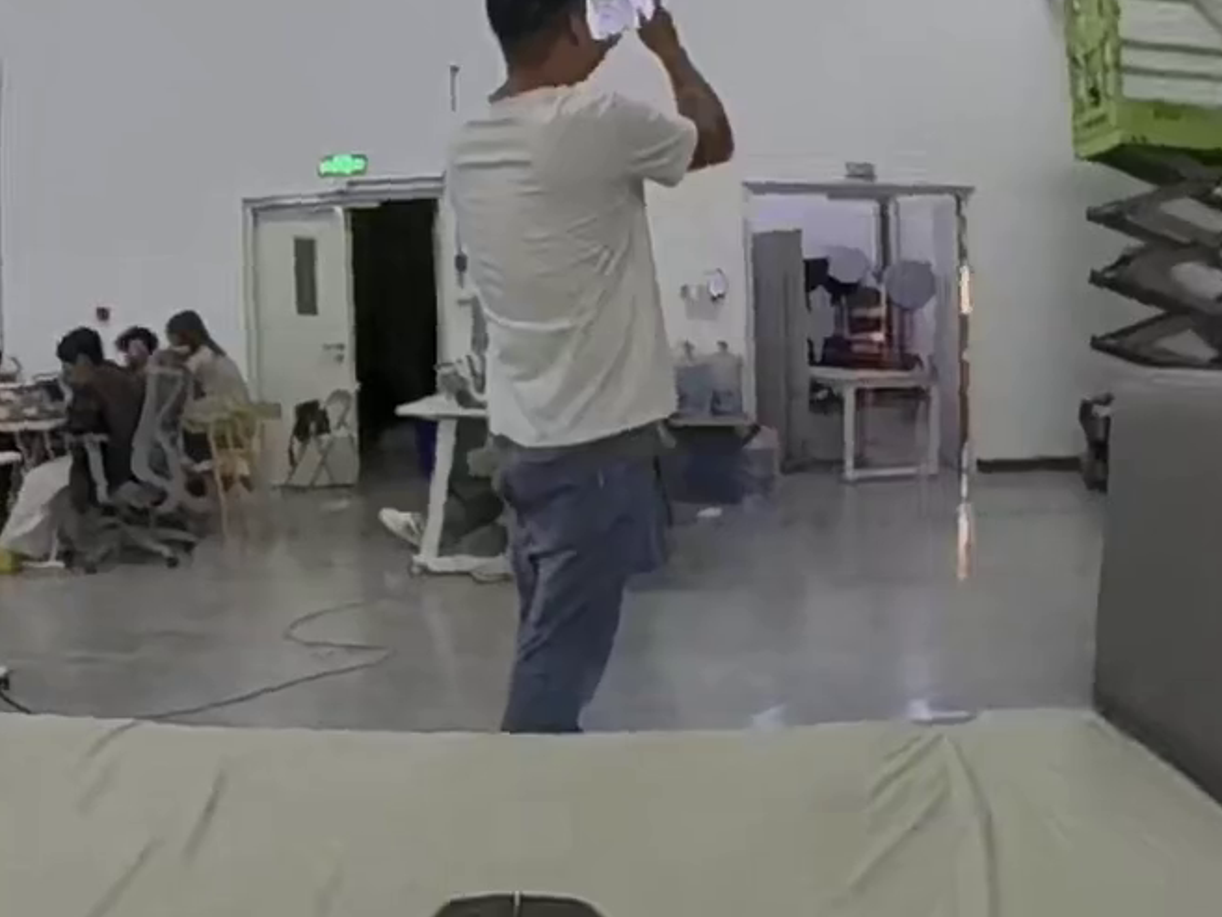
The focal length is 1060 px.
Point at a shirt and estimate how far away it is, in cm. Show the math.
Pixel: (553, 172)
Opposite edges: (548, 446), (576, 87)
Span in pixels = √((576 − 548)² + (446 − 87)²) = 360 px
True span ≈ 64.5 cm
Distance = focal length × true span / span in pixels = 1060 × 64.5 / 360 = 189.9 cm
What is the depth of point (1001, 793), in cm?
117.0
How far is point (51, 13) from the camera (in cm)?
705.0
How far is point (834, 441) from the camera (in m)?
7.474
